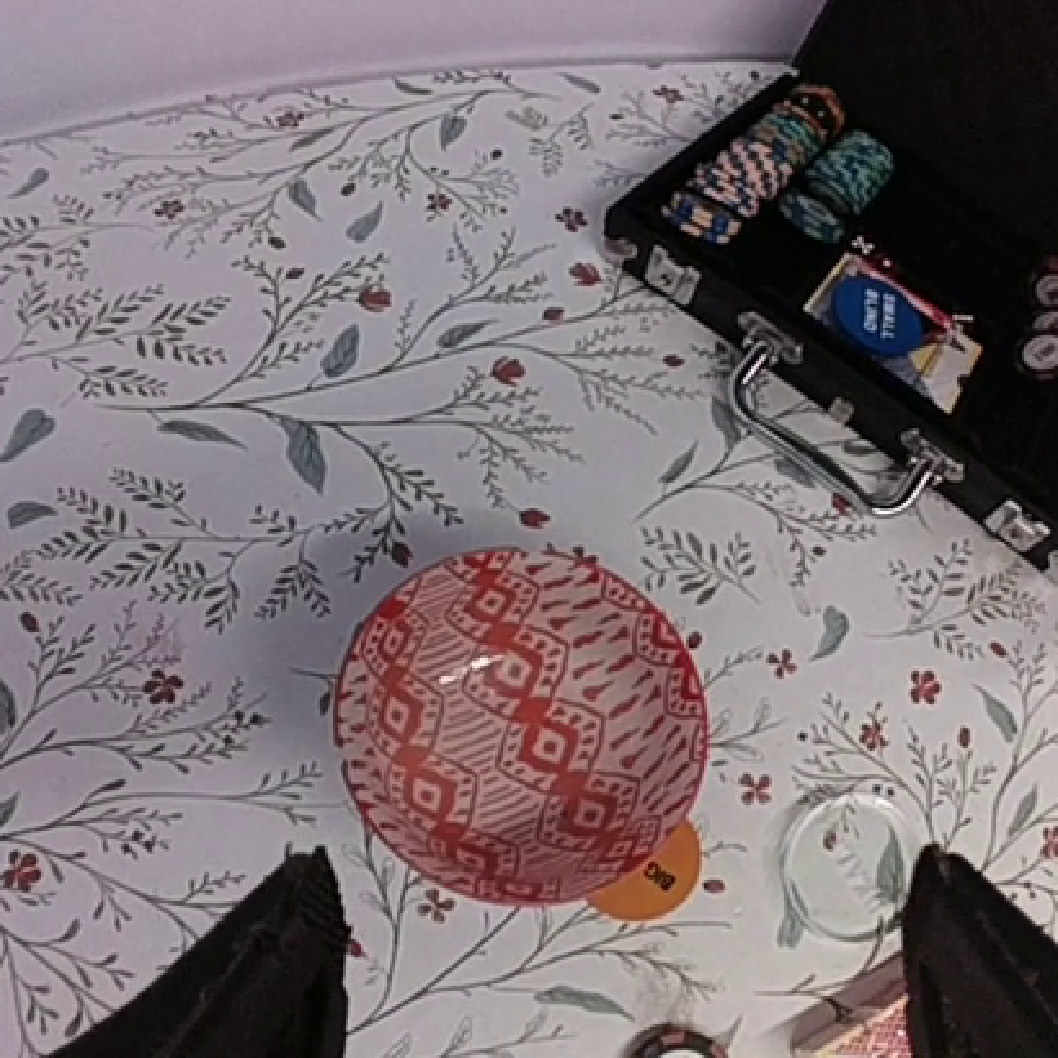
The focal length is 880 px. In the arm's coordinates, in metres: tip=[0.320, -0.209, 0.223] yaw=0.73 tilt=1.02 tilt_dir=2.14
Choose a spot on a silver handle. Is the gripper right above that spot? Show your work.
Silver handle: pixel (759, 359)
Going straight down, the gripper lands at: (471, 929)
Error right in the picture ≈ 0.115 m
Error up in the picture ≈ 0.249 m
Picture right, in the arm's axes = (cos(yaw), sin(yaw)) = (cos(0.73), sin(0.73)) = (0.745, 0.667)
Picture up, in the arm's axes = (-sin(yaw), cos(yaw)) = (-0.667, 0.745)
Move = error right × picture right + error up × picture up = 0.115 × (0.745, 0.667) + 0.249 × (-0.667, 0.745) = (-0.080, 0.262) m
New position = tip + move = (0.320, -0.209) + (-0.080, 0.262) = (0.240, 0.053) m
Distance to move = √((-0.080)² + 0.262²) = 0.274 m
Lined up (within 0.02 m)? 0.274 ≥ 0.02, so no
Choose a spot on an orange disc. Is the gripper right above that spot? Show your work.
Orange disc: pixel (656, 888)
Going straight down, the gripper lands at: (471, 929)
Error right in the picture ≈ 0.066 m
Error up in the picture ≈ 0.016 m
Picture right, in the arm's axes = (cos(yaw), sin(yaw)) = (cos(0.73), sin(0.73)) = (0.745, 0.667)
Picture up, in the arm's axes = (-sin(yaw), cos(yaw)) = (-0.667, 0.745)
Move = error right × picture right + error up × picture up = 0.066 × (0.745, 0.667) + 0.016 × (-0.667, 0.745) = (0.038, 0.056) m
New position = tip + move = (0.320, -0.209) + (0.038, 0.056) = (0.358, -0.153) m
Distance to move = √(0.038² + 0.056²) = 0.068 m
Lined up (within 0.02 m)? 0.068 ≥ 0.02, so no
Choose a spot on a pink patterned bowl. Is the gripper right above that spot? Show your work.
Pink patterned bowl: pixel (522, 728)
Going straight down, the gripper lands at: (471, 929)
Error right in the picture ≈ 0.015 m
Error up in the picture ≈ 0.074 m
Picture right, in the arm's axes = (cos(yaw), sin(yaw)) = (cos(0.73), sin(0.73)) = (0.745, 0.667)
Picture up, in the arm's axes = (-sin(yaw), cos(yaw)) = (-0.667, 0.745)
Move = error right × picture right + error up × picture up = 0.015 × (0.745, 0.667) + 0.074 × (-0.667, 0.745) = (-0.038, 0.065) m
New position = tip + move = (0.320, -0.209) + (-0.038, 0.065) = (0.282, -0.144) m
Distance to move = √((-0.038)² + 0.065²) = 0.075 m
Lined up (within 0.02 m)? 0.075 ≥ 0.02, so no
